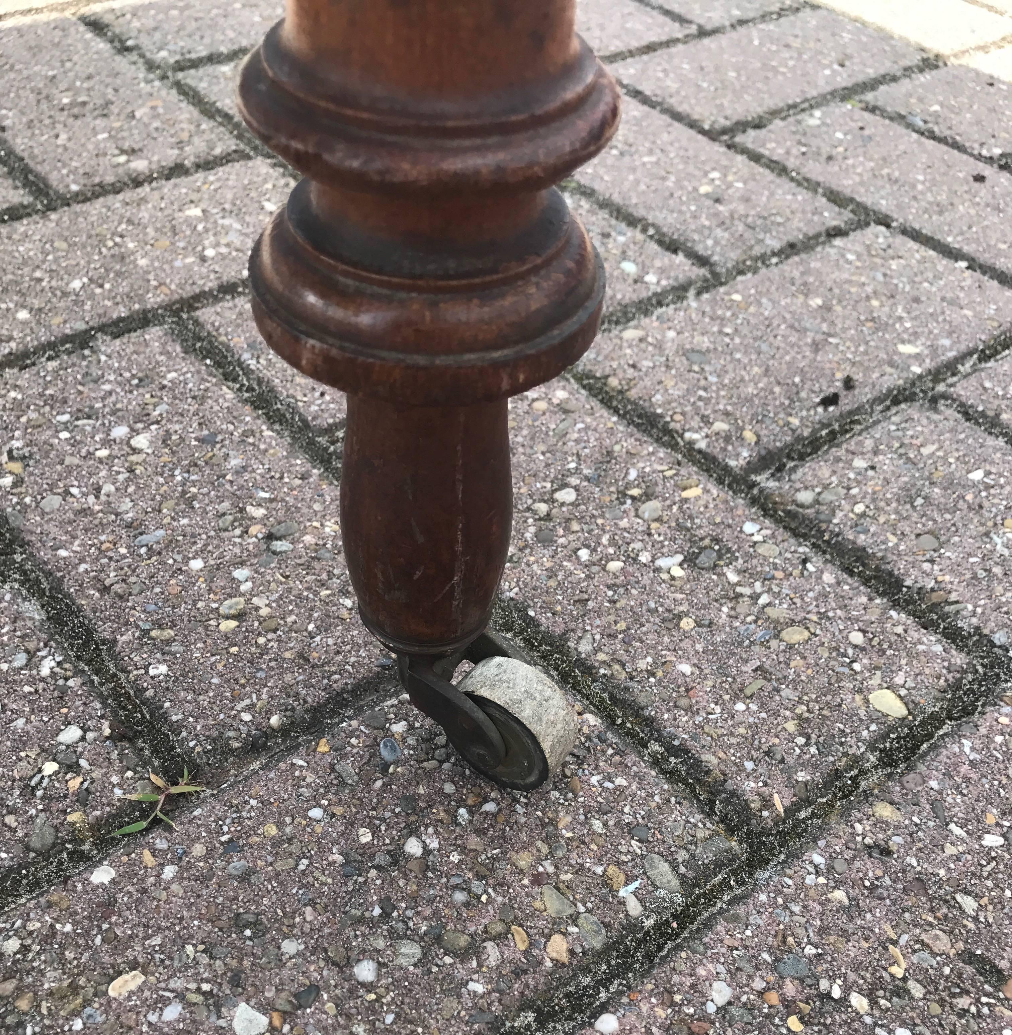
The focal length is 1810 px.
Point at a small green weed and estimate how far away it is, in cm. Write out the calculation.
Position in the image: (158, 801)
Edge pixels: (111, 836), (188, 777)
Size in the image = √((188 − 111)² + (836 − 777)²) = 97 px
Physical size ≈ 2.3 cm
Distance from the camera = focal length × physical size ÷ size in the image = 1810 × 2.3 ÷ 97 = 42.9 cm
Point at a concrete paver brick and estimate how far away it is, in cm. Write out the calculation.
Position in the image: (700, 604)
Edge pixels: (511, 433), (865, 734)
Size in the image = √((865 − 511)² + (734 − 433)²) = 465 px
Physical size ≈ 12.2 cm
Distance from the camera = focal length × physical size ÷ size in the image = 1810 × 12.2 ÷ 465 = 47.5 cm
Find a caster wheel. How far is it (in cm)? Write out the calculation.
Position in the image: (520, 720)
Edge pixels: (496, 657), (544, 780)
Size in the image = √((544 − 496)² + (780 − 657)²) = 132 px
Physical size ≈ 3.0 cm
Distance from the camera = focal length × physical size ÷ size in the image = 1810 × 3.0 ÷ 132 = 41.1 cm
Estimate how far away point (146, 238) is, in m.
0.606
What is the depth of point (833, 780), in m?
0.435
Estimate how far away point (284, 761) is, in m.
0.432
